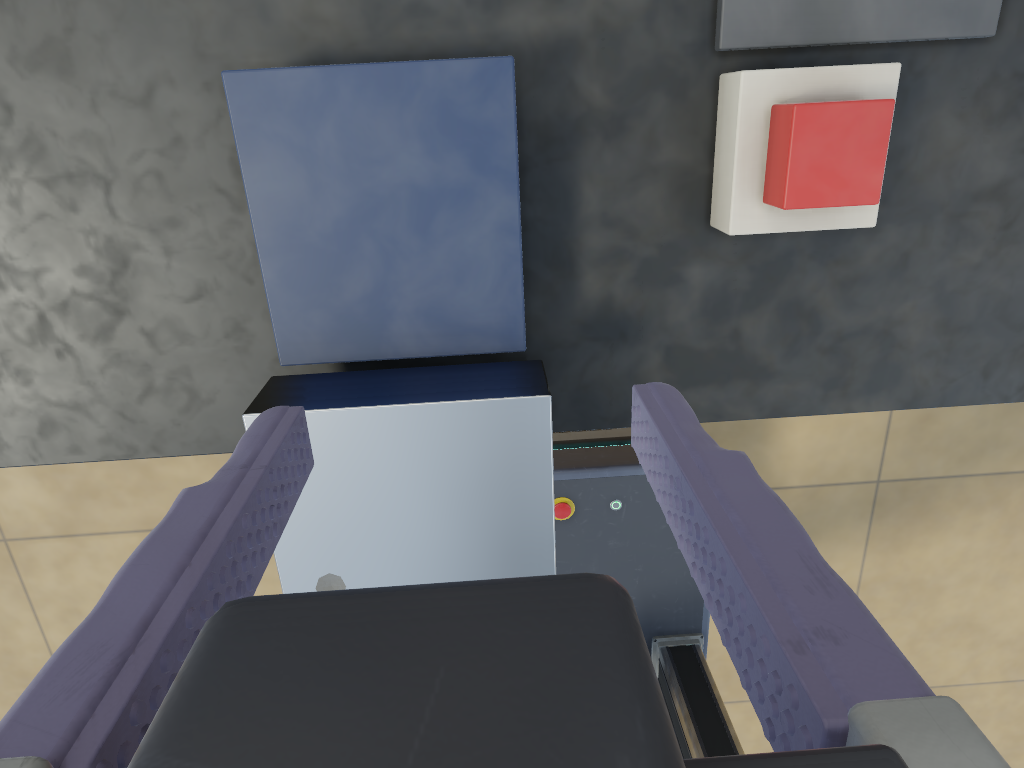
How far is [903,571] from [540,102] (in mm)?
1596

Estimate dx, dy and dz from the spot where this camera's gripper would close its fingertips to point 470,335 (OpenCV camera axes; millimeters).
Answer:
(-20, -46, 323)

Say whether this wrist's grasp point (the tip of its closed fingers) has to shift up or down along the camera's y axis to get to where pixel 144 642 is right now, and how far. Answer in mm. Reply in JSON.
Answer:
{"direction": "down", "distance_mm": 25}

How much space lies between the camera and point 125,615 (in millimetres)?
94

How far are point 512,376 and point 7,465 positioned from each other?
457mm

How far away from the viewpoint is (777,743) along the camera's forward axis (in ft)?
0.28

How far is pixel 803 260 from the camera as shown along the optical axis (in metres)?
0.54

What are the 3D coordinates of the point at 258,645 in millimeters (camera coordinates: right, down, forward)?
(-17, 17, 44)

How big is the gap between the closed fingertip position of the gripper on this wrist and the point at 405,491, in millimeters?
322

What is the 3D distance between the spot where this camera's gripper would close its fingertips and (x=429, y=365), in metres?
0.40

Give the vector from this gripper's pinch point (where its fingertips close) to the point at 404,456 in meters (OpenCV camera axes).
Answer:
(-0.065, 0.040, 0.297)

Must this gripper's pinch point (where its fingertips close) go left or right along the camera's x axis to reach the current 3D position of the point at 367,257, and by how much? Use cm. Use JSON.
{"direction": "left", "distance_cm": 9.1}

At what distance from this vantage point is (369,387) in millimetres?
480

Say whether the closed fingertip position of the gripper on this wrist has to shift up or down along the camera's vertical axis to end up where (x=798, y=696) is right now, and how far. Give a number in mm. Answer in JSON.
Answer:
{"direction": "down", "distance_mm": 27}

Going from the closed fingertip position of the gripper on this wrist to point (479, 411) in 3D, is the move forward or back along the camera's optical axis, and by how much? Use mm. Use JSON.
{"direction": "forward", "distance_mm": 286}

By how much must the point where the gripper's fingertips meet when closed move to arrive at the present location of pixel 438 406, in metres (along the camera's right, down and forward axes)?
(-0.040, 0.005, 0.283)

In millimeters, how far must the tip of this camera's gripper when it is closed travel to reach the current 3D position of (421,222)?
317

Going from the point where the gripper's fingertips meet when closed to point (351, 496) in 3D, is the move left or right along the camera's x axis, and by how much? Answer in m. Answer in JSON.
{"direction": "left", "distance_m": 0.105}

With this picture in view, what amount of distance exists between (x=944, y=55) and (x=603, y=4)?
0.26 metres

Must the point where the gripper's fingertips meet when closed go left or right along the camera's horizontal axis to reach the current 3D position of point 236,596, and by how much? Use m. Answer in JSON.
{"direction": "left", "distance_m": 0.038}
